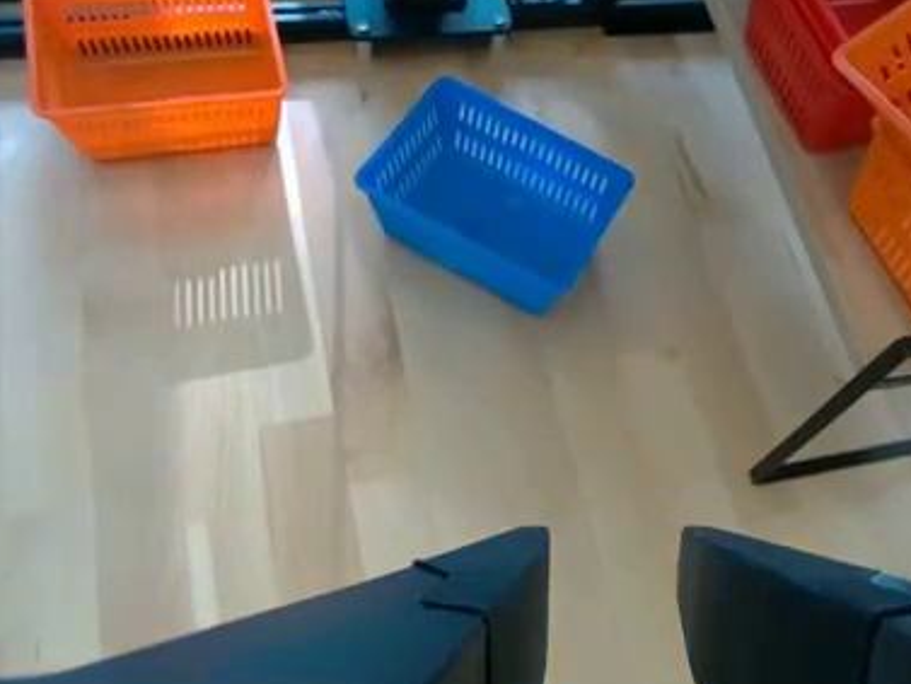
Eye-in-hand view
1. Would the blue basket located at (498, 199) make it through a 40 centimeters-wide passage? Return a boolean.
true
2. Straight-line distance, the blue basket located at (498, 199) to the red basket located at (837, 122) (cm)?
25.1 centimeters
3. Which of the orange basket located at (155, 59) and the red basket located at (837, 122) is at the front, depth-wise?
the red basket
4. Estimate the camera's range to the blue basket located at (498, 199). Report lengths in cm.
58.3 centimeters
